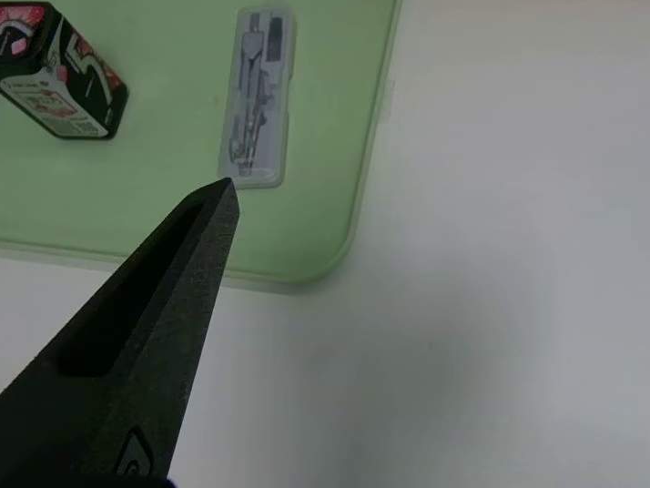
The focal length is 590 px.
Figure out whether the flat grey cutlery packet seen at [258, 96] or the black drink carton seen at [47, 73] is nearer the camera. the black drink carton
With the gripper opened to 9 cm, will the flat grey cutlery packet seen at [258, 96] fit between the fingers? yes
